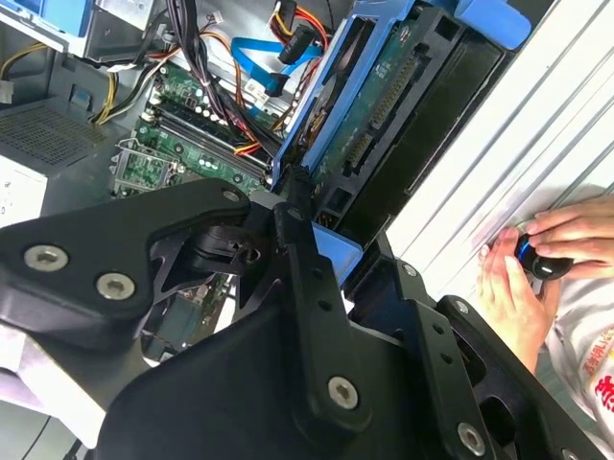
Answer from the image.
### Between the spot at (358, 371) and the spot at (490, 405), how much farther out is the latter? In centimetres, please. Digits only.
2.9

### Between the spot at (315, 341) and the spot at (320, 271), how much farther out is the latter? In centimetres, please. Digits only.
2.1

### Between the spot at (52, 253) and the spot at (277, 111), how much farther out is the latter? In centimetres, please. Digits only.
31.3

